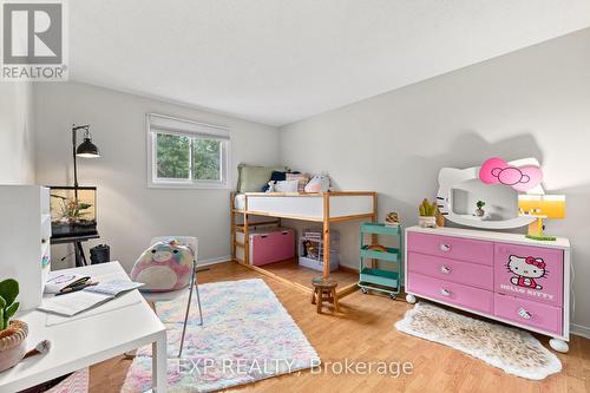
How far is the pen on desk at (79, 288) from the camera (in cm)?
118.8
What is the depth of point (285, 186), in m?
3.609
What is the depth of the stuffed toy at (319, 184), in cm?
337.0
